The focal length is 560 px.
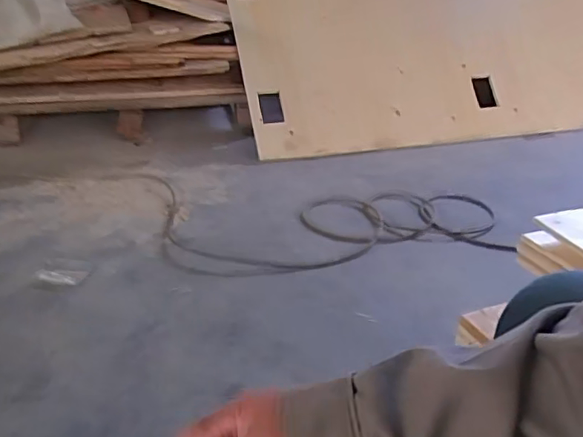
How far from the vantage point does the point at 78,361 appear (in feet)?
3.557

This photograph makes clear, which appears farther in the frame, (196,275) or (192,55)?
(192,55)

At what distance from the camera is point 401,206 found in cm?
176.3

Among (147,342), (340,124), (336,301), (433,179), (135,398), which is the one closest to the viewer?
(135,398)

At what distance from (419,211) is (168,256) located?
2.472ft

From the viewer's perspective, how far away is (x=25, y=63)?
1.843 metres

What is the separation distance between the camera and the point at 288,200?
1752 mm

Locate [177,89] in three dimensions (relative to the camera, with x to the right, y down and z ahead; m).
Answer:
(-0.432, -0.491, 2.134)

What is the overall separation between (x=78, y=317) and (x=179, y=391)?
0.314m

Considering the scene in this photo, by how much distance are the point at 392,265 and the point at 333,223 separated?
0.311 meters

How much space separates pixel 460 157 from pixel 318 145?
1.791 feet

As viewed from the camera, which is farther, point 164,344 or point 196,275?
point 196,275

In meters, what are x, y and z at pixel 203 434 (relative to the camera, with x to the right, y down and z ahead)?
(-0.063, 0.155, 0.403)

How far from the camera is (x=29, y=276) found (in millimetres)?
1339

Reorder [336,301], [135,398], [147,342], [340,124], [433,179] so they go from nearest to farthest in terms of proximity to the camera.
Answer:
[135,398], [147,342], [336,301], [433,179], [340,124]

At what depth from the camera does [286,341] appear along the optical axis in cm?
117.8

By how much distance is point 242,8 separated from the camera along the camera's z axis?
2.252 metres

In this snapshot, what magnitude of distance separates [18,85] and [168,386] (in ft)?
4.563

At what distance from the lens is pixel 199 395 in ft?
3.407

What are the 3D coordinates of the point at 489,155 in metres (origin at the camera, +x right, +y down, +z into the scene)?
(0.772, -0.244, 2.188)

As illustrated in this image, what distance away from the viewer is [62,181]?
1799 millimetres

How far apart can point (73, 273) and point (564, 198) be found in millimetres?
1679
